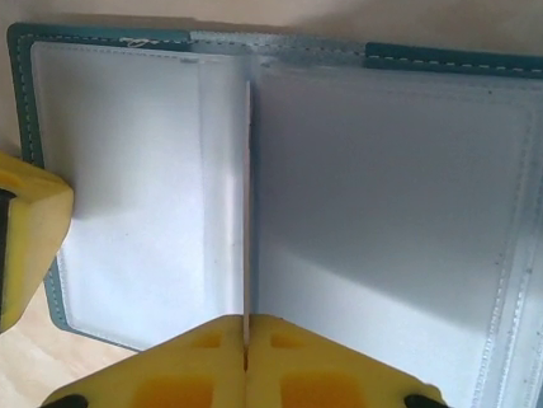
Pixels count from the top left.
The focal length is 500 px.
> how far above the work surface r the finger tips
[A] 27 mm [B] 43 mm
[B] 43 mm
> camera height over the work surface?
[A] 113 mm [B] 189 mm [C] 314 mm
[A] 113 mm
